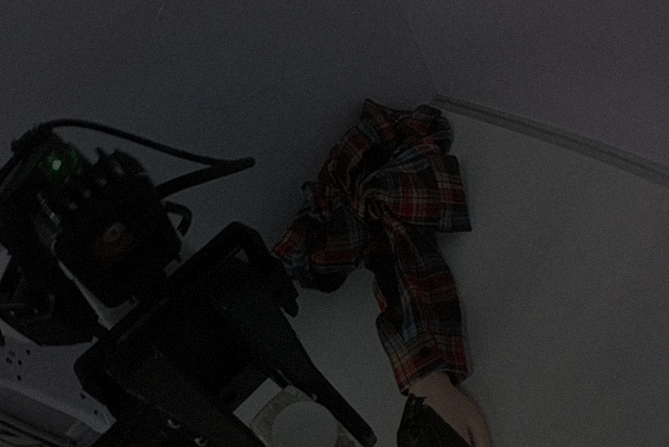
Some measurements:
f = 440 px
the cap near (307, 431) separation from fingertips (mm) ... 33
